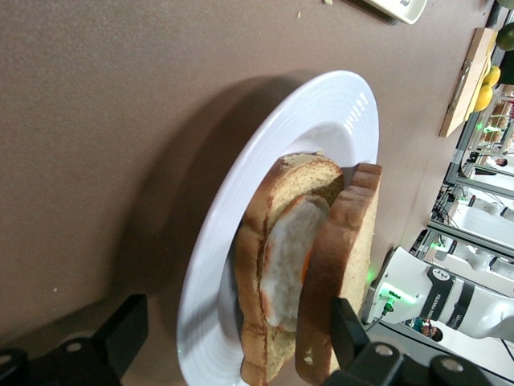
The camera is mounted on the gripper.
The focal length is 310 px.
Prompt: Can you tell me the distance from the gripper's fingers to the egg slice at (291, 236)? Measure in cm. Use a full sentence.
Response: The egg slice at (291, 236) is located 5.3 cm from the end effector's fingertips.

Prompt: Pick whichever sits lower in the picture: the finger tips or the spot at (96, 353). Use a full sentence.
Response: The spot at (96, 353) is lower in the picture.

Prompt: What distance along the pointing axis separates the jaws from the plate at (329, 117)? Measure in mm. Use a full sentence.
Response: Looking down the gripper's axis, the fingertips are behind the plate at (329, 117) by 26 mm.

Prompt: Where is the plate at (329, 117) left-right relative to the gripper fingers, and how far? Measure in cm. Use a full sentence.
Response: Lining my fingers up with the plate at (329, 117) takes a sideways move of 5.1 cm right.

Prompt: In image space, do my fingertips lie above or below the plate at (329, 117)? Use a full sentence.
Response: The fingertips appear below the plate at (329, 117) in the picture.

